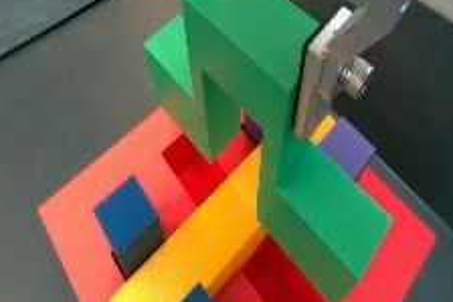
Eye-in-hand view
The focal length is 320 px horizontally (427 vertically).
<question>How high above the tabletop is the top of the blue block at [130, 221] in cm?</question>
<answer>10.8cm</answer>
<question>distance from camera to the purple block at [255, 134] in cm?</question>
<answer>27.8cm</answer>
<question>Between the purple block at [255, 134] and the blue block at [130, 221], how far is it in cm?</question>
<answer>12.6cm</answer>
